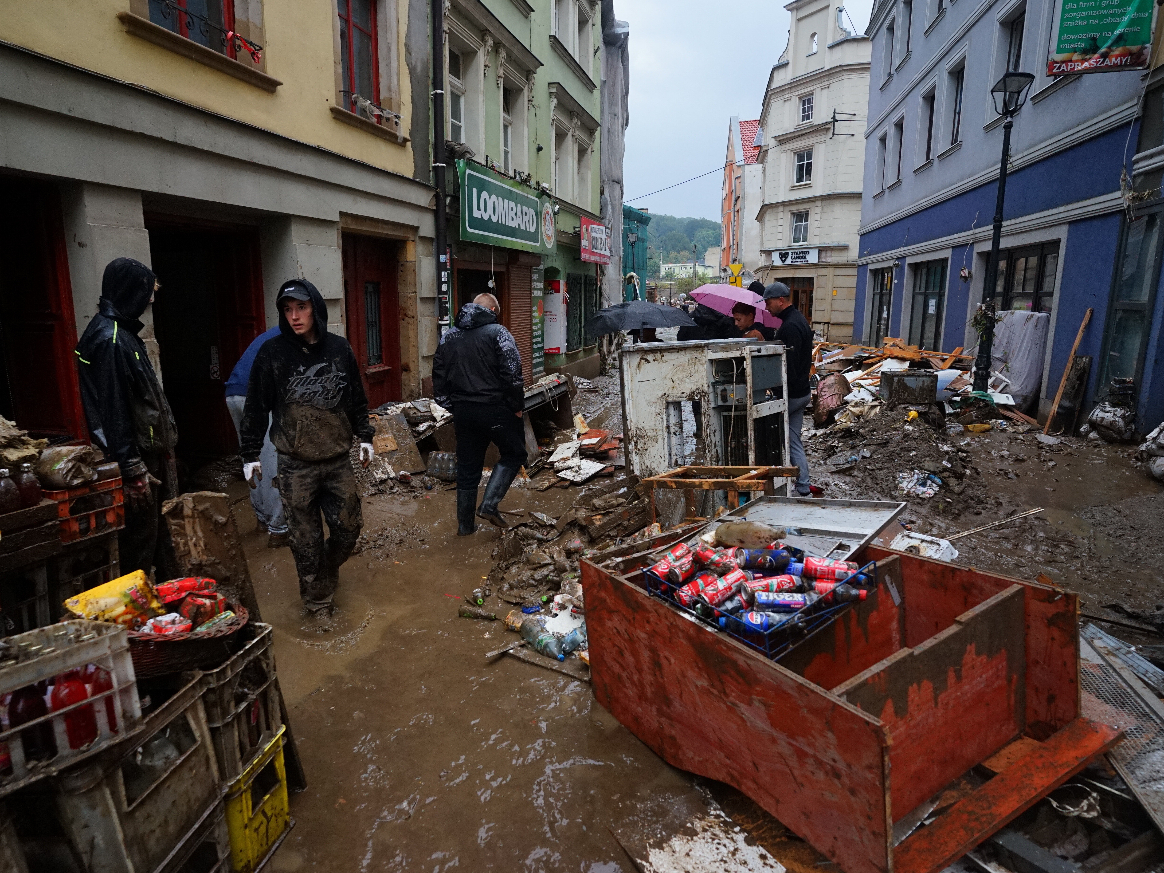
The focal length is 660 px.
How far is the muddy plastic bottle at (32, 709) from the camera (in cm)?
168.6
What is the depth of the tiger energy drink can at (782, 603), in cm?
265.0
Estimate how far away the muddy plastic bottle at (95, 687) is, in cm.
175.6
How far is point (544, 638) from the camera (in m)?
3.738
